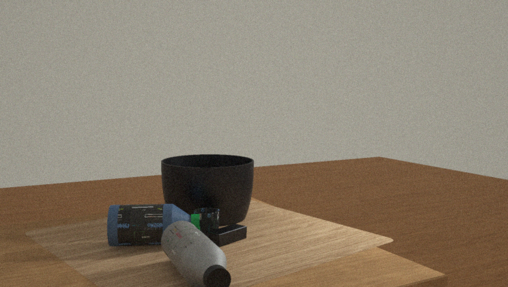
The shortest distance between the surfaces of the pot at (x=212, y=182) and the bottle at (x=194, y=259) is 14.6 cm.
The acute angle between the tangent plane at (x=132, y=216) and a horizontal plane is 52 degrees.
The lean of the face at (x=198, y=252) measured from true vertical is 55 degrees.
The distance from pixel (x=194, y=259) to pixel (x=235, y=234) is 21.5 cm.
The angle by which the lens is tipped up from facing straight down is 83 degrees.
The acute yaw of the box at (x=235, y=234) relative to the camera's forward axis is 40 degrees.
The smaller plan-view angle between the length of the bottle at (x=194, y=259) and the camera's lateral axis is 67 degrees.
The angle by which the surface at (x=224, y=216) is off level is 74 degrees.
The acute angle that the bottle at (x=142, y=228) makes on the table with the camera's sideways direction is 6 degrees.
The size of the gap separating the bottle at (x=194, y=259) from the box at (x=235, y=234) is 5.1 cm.
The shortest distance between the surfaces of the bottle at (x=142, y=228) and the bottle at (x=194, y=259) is 4.4 cm.
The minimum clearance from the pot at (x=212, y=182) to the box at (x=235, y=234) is 5.3 cm.
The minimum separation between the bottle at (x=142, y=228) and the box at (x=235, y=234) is 1.2 cm.
